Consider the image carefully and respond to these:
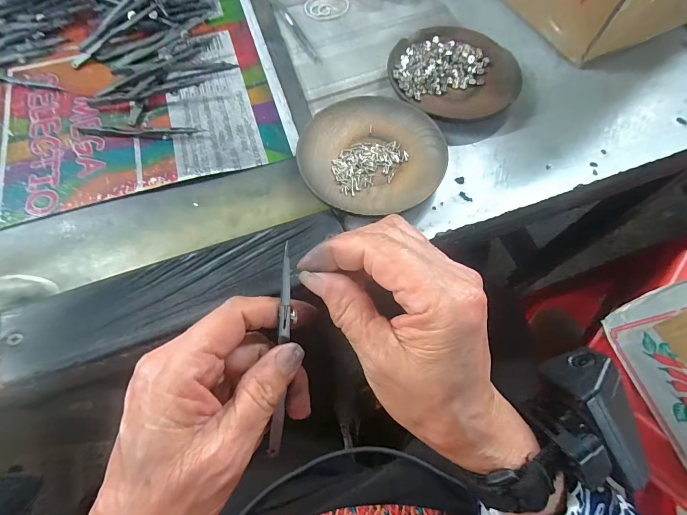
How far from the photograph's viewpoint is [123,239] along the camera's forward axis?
0.825 ft

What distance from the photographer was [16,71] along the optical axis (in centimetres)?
31.5

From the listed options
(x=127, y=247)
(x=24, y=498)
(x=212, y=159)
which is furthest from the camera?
(x=212, y=159)

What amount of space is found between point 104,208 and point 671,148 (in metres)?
0.464

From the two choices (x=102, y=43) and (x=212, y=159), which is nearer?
(x=212, y=159)

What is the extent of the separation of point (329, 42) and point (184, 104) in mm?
155

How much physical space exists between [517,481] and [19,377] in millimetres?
280

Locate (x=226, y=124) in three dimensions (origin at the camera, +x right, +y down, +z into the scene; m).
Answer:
(-0.101, -0.115, 0.296)

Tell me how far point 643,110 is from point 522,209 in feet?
0.559

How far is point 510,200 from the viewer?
0.271 metres

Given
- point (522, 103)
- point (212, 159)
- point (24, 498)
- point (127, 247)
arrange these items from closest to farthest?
point (24, 498) → point (127, 247) → point (212, 159) → point (522, 103)

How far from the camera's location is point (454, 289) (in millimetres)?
133

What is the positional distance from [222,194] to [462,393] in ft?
0.717

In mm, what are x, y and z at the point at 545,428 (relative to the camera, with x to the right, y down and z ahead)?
(101, 86, 172)

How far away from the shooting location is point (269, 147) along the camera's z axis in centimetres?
28.6

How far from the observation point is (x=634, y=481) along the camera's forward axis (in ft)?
0.556

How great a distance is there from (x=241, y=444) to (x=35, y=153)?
30.3 centimetres

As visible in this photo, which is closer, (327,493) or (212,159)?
(212,159)

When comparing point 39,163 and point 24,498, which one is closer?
point 24,498

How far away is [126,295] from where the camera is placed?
8.89 inches

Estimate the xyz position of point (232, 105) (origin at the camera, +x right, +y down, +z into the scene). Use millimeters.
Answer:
(-99, -135, 305)

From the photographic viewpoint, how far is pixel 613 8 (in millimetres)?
285

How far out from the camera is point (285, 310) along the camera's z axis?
0.171 metres
